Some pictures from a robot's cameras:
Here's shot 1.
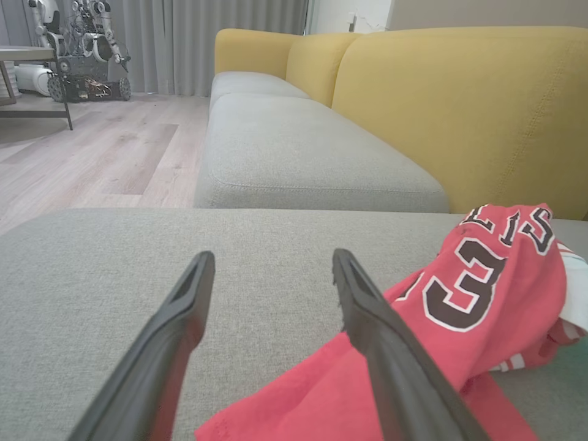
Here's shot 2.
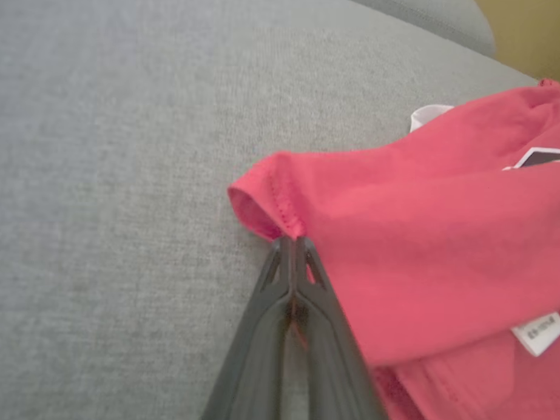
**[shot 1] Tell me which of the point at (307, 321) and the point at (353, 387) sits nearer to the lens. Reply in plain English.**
I'd say the point at (353, 387).

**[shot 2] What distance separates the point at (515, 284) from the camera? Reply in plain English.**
About 110 millimetres.

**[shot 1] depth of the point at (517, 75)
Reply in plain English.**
Its depth is about 616 millimetres.

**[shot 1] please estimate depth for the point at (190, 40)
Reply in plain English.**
Estimated at 3165 millimetres.

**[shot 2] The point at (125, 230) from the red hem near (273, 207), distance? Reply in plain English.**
approx 52 millimetres

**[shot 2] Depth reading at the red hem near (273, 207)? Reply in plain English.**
Around 109 millimetres.

